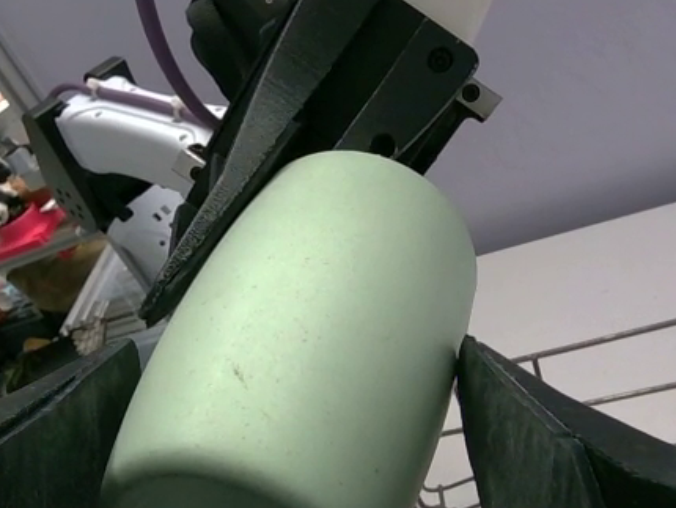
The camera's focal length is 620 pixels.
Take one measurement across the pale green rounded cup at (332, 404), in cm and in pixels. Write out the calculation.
Actual size ≈ 5.9 cm
Opposite edges: (167, 329), (433, 450)
Size in the image = √((433 − 167)² + (450 − 329)²) = 292 px
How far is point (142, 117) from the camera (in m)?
0.428
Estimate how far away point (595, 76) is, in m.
0.705
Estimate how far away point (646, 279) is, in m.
0.673
